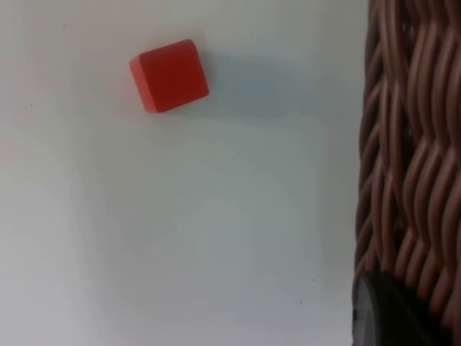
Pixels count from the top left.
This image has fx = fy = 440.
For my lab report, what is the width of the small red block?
3.5cm.
